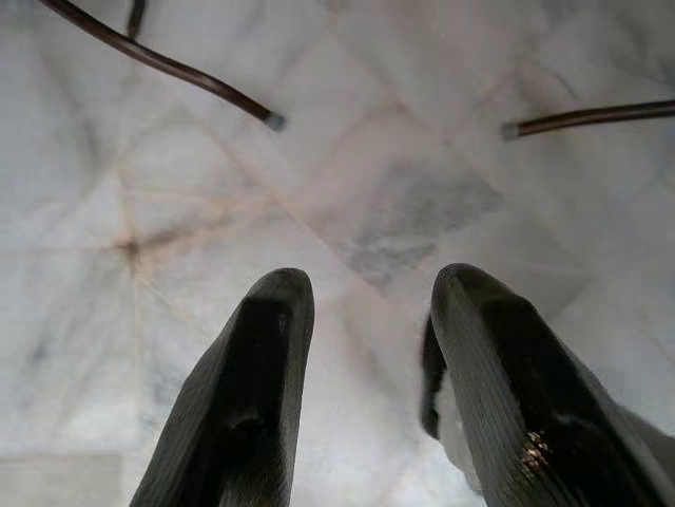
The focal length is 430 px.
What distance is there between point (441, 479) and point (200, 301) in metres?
0.449

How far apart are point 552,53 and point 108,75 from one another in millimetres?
864

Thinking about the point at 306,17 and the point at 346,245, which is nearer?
the point at 346,245

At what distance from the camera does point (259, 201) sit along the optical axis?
0.684 m

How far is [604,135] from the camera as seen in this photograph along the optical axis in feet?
2.715

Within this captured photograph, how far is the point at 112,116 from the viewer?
30.48 inches

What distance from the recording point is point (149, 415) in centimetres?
64.9

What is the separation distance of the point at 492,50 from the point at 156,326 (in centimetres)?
79.1

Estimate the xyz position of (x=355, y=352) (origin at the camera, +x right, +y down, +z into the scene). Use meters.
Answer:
(0.023, 0.145, 0.652)

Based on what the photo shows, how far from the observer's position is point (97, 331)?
2.196 ft

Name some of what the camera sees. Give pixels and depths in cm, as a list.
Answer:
- marble floor (348, 190): 68.4 cm

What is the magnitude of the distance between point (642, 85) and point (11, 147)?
4.046 feet

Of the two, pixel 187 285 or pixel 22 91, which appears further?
pixel 22 91

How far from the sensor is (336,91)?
2.430 feet

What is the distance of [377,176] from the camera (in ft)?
2.259

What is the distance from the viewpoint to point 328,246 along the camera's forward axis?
26.49 inches

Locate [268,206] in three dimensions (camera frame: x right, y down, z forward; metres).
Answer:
(-0.116, -0.081, 0.683)
